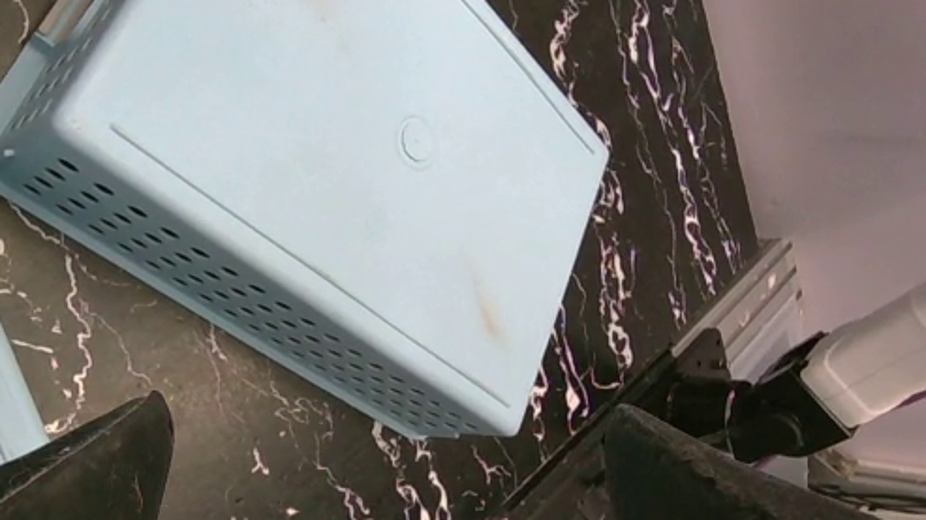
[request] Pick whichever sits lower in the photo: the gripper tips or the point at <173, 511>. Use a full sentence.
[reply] In the photo, the point at <173, 511> appears lower than the gripper tips.
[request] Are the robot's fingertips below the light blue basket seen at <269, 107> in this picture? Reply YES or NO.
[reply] YES.
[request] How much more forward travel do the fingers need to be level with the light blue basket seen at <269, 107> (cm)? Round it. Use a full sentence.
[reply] The along-axis distance from the fingertips to the light blue basket seen at <269, 107> works out to 17cm.
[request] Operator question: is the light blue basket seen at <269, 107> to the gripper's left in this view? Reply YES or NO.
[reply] YES
